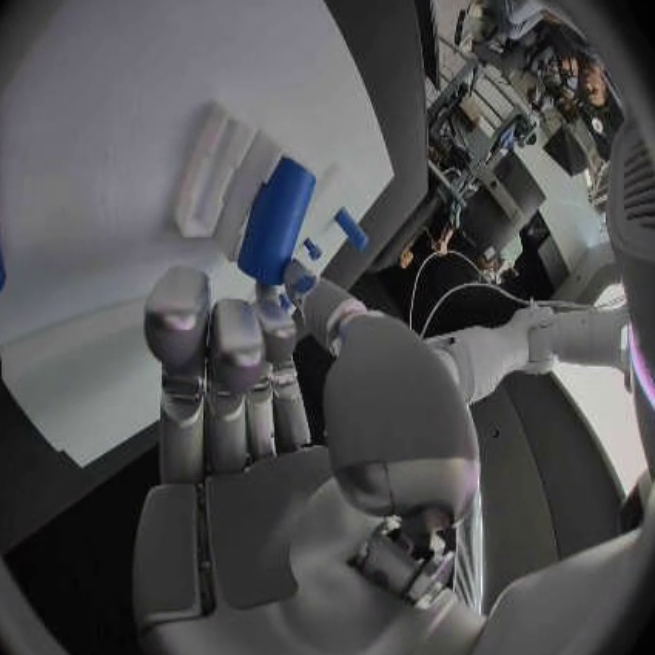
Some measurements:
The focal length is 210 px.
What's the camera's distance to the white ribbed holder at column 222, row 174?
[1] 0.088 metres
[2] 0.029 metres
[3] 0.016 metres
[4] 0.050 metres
[1] 0.088 metres

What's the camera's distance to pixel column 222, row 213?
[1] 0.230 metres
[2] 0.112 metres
[2] 0.112 metres

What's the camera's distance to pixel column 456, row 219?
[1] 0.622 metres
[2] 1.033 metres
[2] 1.033 metres

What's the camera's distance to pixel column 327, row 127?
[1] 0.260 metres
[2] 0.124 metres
[2] 0.124 metres

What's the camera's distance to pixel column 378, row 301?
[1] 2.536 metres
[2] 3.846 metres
[1] 2.536 metres

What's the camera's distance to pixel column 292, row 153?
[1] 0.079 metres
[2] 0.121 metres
[2] 0.121 metres

